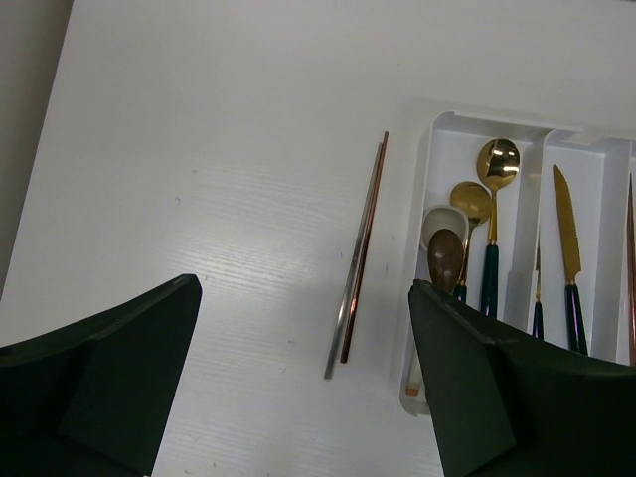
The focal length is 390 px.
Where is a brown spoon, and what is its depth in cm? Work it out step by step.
Location: (444, 257)
Edges: (427, 258), (461, 262)
Span in pixels = sqrt((461 - 427)^2 + (262 - 258)^2) = 34 px
Physical span ≈ 3.0 cm
Distance = focal length * physical span / span in pixels = 390 * 3.0 / 34 = 34.4 cm
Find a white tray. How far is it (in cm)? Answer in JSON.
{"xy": [592, 156], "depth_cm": 37.9}
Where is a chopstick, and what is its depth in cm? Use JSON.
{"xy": [356, 268], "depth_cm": 37.6}
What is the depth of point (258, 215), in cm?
38.3
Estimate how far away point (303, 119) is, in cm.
39.1
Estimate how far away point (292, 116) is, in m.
0.392
